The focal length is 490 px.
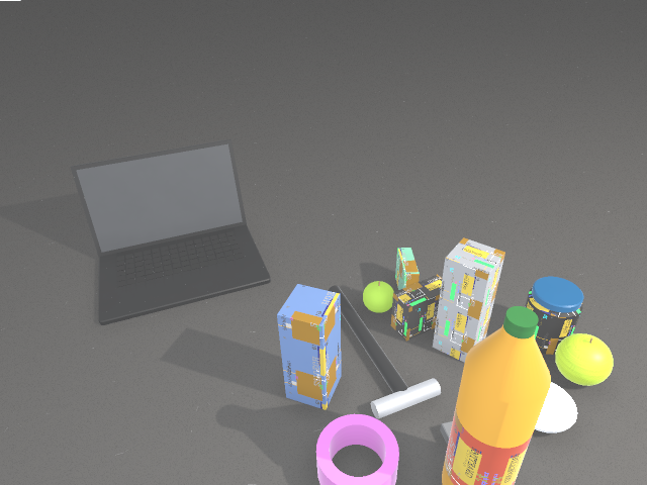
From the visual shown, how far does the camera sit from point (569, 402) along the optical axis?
0.739 meters

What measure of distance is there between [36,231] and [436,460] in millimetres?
1064

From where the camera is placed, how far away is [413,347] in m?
0.864

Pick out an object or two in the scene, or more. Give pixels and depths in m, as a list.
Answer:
- jar [554,310]: 0.785 m
- box [405,268]: 0.924 m

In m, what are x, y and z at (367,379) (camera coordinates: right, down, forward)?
(0.073, 0.227, 0.809)

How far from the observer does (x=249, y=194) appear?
1.330 meters

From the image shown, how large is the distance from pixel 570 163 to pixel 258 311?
1.043m

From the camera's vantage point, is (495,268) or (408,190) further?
(408,190)

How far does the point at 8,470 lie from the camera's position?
2.283ft

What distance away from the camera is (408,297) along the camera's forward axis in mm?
848

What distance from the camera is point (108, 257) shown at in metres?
1.091

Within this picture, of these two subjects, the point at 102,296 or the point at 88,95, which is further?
the point at 88,95

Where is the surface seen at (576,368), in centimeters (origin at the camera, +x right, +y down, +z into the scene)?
(39.0, 19.4, 75.2)

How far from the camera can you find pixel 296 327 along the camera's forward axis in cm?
67.8

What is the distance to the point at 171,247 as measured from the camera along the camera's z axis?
43.88 inches

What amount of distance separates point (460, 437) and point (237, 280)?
57.6cm

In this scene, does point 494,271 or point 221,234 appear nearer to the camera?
point 494,271

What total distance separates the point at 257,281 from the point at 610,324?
2.215ft
